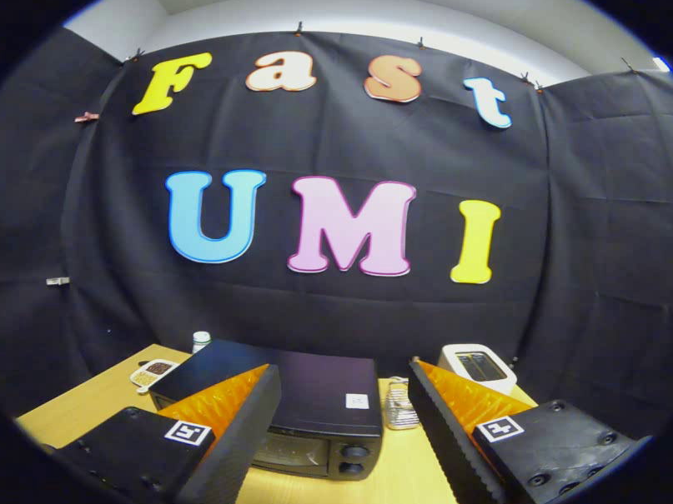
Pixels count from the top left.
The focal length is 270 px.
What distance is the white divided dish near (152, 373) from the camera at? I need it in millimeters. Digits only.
530

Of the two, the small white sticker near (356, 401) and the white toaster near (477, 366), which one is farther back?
white toaster

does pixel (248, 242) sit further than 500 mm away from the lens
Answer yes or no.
Yes

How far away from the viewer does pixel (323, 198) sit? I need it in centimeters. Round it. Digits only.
79

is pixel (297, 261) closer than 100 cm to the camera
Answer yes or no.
Yes

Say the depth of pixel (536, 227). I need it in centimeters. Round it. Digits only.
84

